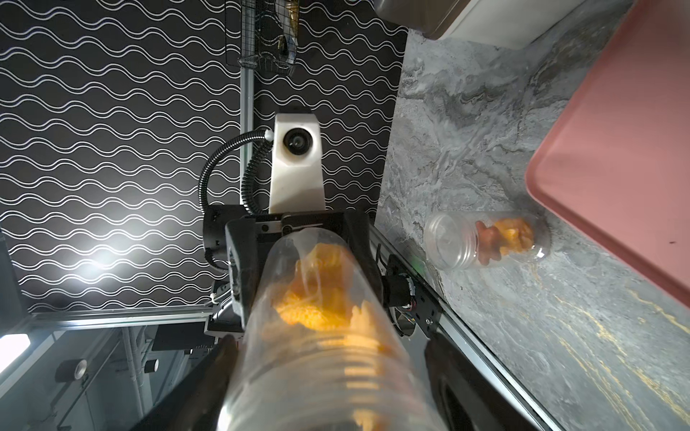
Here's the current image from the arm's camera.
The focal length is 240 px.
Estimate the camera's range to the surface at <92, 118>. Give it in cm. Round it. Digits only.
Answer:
55
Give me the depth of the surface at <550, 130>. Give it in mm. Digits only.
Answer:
276
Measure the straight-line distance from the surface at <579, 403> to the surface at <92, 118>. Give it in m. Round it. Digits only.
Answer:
0.94
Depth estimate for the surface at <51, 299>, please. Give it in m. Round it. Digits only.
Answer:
0.64
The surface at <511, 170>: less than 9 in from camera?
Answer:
nope
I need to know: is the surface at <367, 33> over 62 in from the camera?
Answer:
nope
